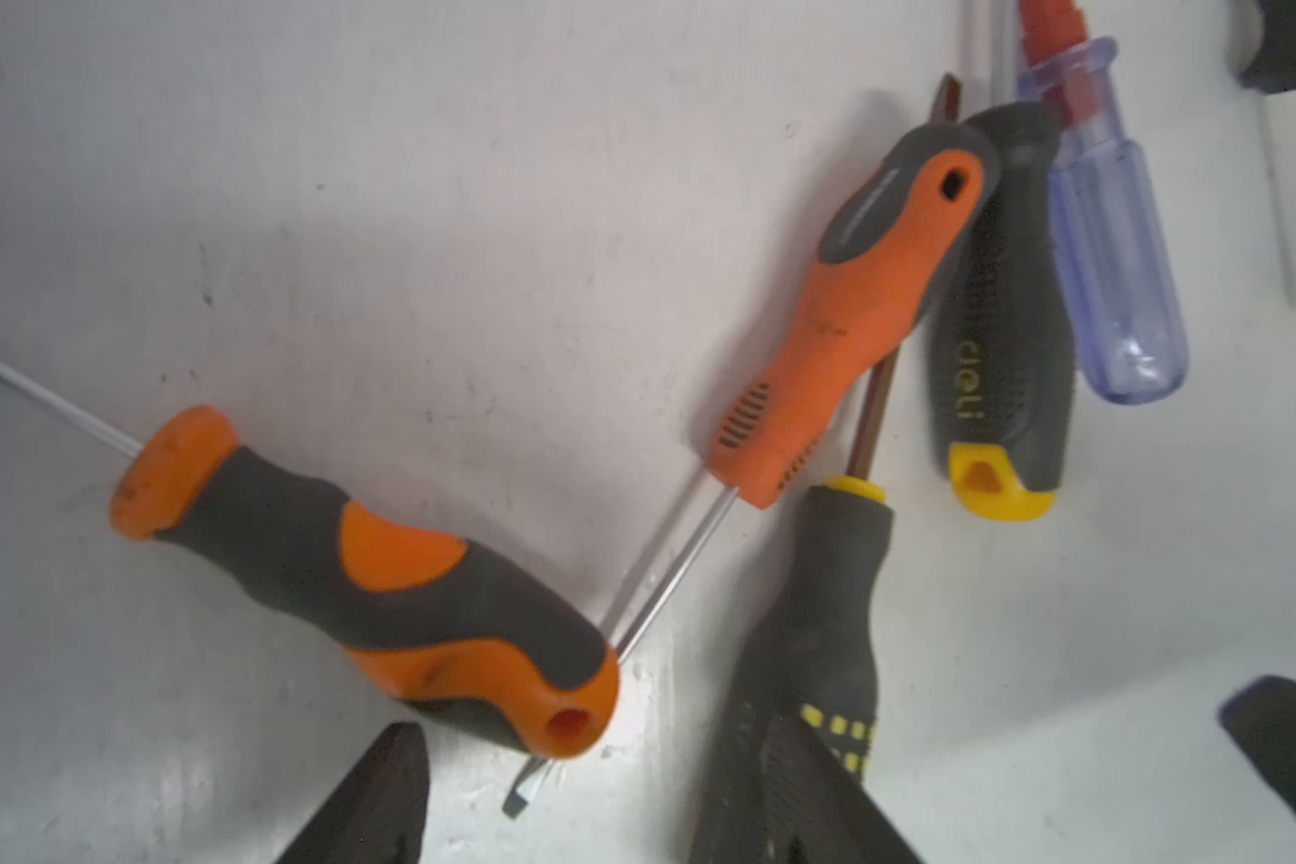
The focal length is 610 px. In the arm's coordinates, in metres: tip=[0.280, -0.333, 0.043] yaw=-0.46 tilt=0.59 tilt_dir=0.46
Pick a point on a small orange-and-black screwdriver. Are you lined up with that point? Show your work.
Small orange-and-black screwdriver: pixel (859, 319)
Going straight down, the gripper lands at: (555, 721)
Offset right in the picture ≈ 0.066 m
Offset up in the picture ≈ 0.062 m
Picture right, in the arm's axes = (cos(yaw), sin(yaw)) = (cos(-0.46), sin(-0.46)) = (0.896, -0.444)
Picture up, in the arm's axes = (-sin(yaw), cos(yaw)) = (0.444, 0.896)
Move = offset right × picture right + offset up × picture up = 0.066 × (0.896, -0.444) + 0.062 × (0.444, 0.896) = (0.087, 0.026) m
Goal = tip + move = (0.280, -0.333) + (0.087, 0.026) = (0.367, -0.307) m
Distance to move = √(0.087² + 0.026²) = 0.091 m
Lined up (within 0.02 m)? 0.091 ≥ 0.02, so no
